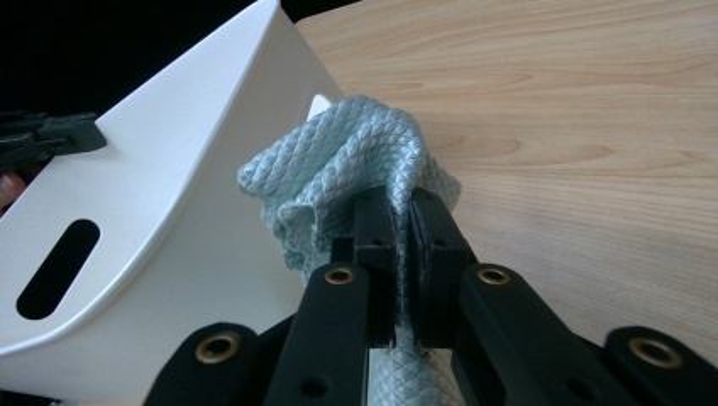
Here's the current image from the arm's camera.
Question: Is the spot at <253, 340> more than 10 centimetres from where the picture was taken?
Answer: no

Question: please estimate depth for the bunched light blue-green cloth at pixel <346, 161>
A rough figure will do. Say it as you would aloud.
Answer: ten centimetres

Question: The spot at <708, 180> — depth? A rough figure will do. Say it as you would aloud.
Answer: sixteen centimetres

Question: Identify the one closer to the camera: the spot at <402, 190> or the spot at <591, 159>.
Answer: the spot at <402, 190>

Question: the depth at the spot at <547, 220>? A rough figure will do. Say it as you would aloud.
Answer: twenty centimetres

